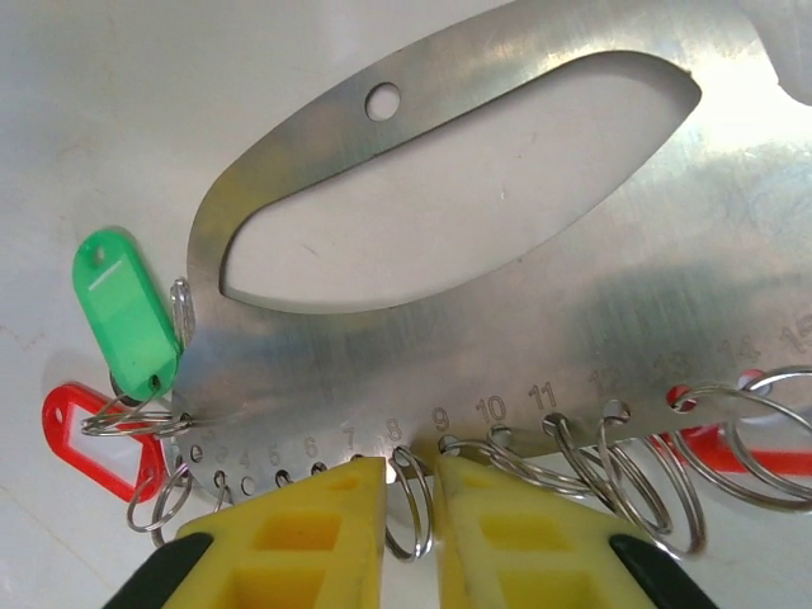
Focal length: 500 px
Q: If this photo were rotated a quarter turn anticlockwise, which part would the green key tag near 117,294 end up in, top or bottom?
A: Bottom
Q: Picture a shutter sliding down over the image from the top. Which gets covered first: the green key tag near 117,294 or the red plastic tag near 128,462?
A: The green key tag
